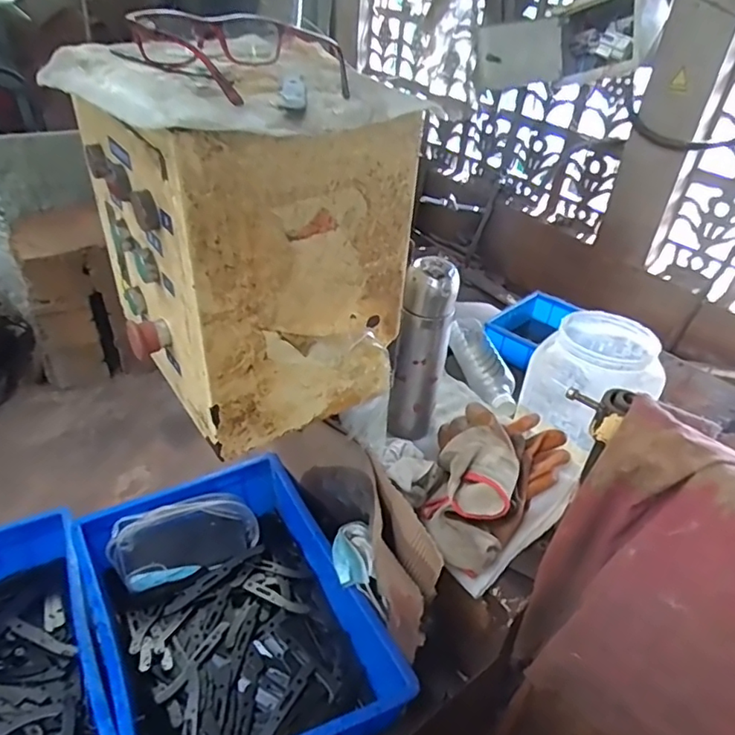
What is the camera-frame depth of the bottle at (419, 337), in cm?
68.0
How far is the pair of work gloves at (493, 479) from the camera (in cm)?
62.2
